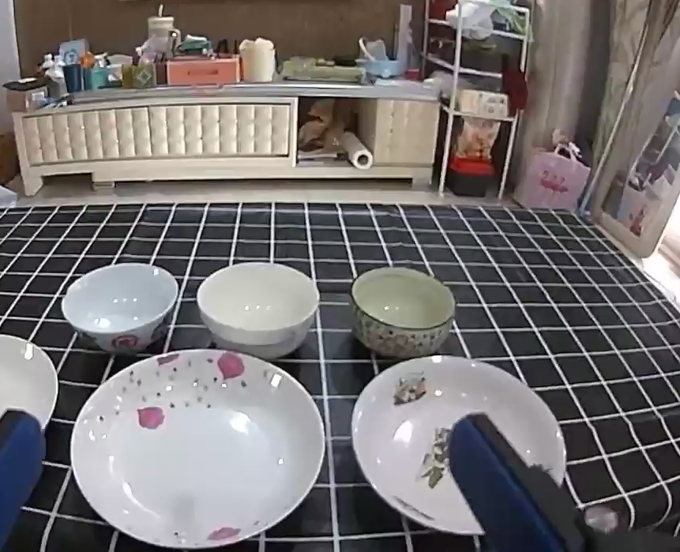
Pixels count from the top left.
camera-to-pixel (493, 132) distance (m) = 1.90
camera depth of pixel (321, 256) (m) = 0.63
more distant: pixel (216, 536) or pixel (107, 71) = pixel (107, 71)
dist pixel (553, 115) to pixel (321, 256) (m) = 1.72
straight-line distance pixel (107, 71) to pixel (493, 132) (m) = 1.58
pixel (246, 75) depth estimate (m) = 1.69
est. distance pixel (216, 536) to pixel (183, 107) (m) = 1.69
